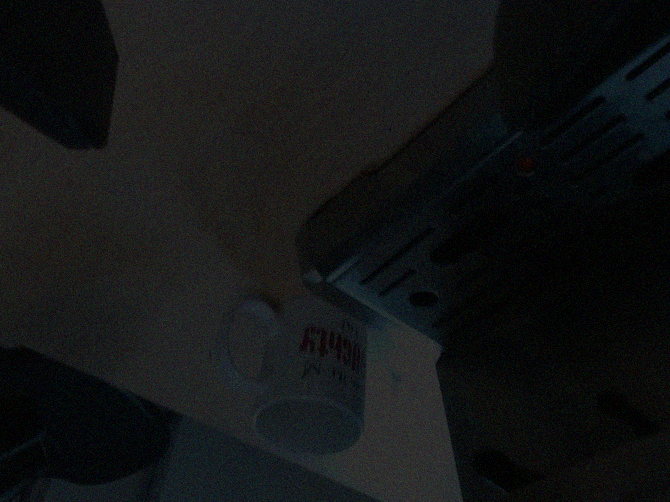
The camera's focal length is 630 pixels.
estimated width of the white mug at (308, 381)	10.2 centimeters.
